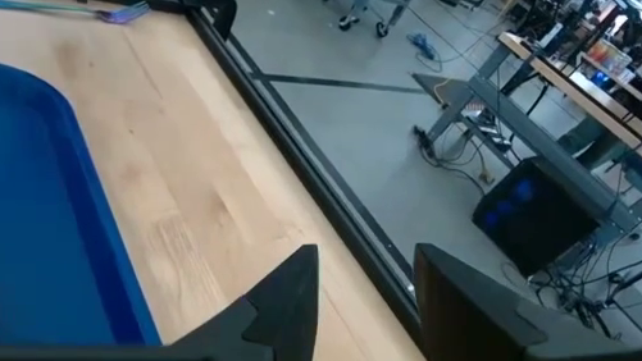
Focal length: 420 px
need distance point (49, 12) to point (618, 154)
(in m) Tell me briefly.
Looks like 2.63 m.
Is the camera closer to point (49, 12) than to point (618, 154)? Write 1 for yes and 0 for no.
1
Between point (442, 151) and point (588, 124), which is further from where the shot was taken? Tell me briefly.
Point (442, 151) is more distant.
dist point (588, 124) to point (619, 127) (m)? Tell me briefly.
0.25 m or so.
